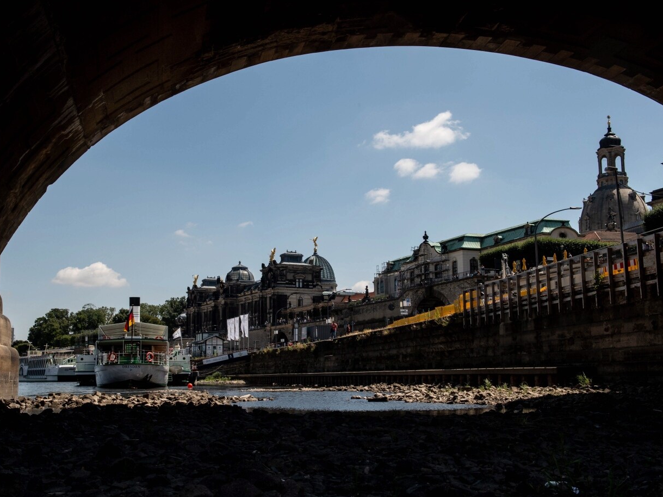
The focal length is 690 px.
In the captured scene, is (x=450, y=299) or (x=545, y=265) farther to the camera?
(x=450, y=299)

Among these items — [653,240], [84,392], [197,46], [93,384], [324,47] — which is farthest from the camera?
[93,384]

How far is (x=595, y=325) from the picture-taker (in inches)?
918

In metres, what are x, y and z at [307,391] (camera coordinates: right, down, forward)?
(-1.36, 8.11, 38.91)

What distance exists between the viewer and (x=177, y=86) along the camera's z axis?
48.7 ft

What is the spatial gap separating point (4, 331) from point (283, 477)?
46.1 ft

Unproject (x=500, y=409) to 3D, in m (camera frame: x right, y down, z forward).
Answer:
(4.08, 3.89, 16.78)

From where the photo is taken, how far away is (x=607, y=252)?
22.8 m

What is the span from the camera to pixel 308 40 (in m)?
15.0

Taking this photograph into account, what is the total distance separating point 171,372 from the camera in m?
61.8

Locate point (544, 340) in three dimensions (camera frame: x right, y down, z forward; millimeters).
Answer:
(8224, 3548, 26865)

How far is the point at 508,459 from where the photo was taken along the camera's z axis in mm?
8152

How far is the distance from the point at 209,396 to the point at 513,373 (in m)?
11.7

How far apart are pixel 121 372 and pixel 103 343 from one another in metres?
8.22

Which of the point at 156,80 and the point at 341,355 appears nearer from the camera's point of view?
the point at 156,80

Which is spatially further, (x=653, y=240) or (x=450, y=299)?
(x=450, y=299)

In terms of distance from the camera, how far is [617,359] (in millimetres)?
21820

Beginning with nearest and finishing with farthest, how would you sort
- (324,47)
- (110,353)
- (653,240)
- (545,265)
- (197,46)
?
(197,46), (324,47), (653,240), (545,265), (110,353)

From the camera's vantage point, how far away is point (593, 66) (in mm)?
16297

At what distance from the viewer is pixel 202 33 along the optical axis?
12640 mm

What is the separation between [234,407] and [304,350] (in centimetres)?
4426

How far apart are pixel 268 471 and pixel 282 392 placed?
1299 inches

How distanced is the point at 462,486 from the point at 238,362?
7521 centimetres
